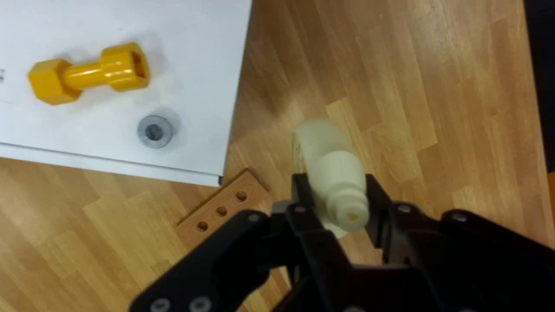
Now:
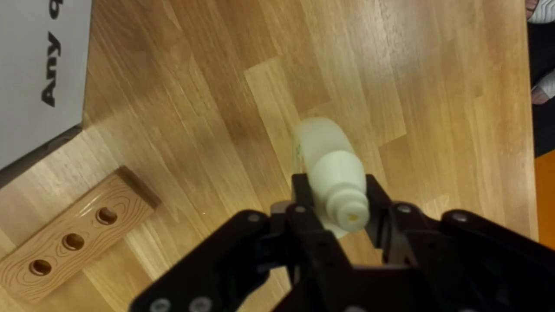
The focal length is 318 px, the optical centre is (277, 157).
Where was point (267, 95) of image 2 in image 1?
[340, 120]
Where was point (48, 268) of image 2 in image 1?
[206, 226]
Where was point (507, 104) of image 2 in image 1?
[518, 119]
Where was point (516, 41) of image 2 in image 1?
[523, 75]
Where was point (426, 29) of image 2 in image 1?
[451, 72]
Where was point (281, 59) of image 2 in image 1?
[349, 98]
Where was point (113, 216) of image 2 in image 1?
[244, 197]
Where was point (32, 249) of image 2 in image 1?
[198, 216]
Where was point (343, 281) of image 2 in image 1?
on the gripper
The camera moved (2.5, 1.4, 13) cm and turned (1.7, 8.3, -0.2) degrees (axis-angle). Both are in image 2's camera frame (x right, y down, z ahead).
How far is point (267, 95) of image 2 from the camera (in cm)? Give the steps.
Same point in image 1: (340, 120)
Lens distortion: small
With the camera's turn undone = (340, 120) rotated by (-1.7, -8.3, 0.2) degrees = (293, 130)
Parallax in y = 130 - 95 = 35 px
Pixels from centre = 130 - 157 = -27 px
Depth = (focal length * move down - pixels from centre * move ahead) / parallax = (318 * 1.4 - (-27) * 13) / 35 = (445.2 - (-351)) / 35 = 796.2 / 35 = 22.7 cm
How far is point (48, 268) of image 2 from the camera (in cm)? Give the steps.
Same point in image 1: (206, 226)
Lens distortion: small
With the camera's turn undone = (206, 226) rotated by (-1.7, -8.3, 0.2) degrees = (155, 239)
Parallax in x = 155 - 48 = 107 px
Pixels from centre = 155 - 277 = -122 px
Depth = (focal length * move right - pixels from centre * move ahead) / parallax = (318 * 2.5 - (-122) * 13) / 107 = (795 - (-1586)) / 107 = 2381 / 107 = 22.3 cm
